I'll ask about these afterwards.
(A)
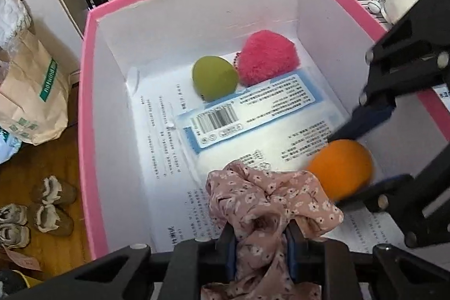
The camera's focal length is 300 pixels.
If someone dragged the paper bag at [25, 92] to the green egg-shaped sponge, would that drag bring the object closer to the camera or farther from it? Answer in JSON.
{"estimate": "closer"}

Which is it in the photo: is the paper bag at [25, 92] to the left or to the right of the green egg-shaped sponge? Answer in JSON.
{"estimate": "left"}

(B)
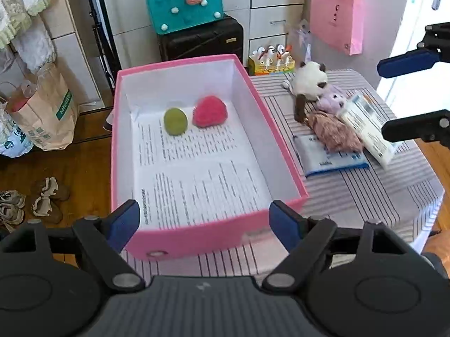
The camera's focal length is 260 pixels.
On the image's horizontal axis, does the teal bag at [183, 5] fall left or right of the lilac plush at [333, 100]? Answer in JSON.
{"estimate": "left"}

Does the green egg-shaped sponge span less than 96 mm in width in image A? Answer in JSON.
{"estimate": true}

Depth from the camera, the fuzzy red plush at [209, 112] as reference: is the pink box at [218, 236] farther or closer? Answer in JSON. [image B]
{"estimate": "closer"}

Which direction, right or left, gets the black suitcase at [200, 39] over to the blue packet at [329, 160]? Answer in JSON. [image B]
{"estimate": "right"}

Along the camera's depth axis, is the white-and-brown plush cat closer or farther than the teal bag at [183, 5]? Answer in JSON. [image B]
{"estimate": "closer"}

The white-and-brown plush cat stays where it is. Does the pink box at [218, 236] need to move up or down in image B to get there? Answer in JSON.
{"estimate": "up"}

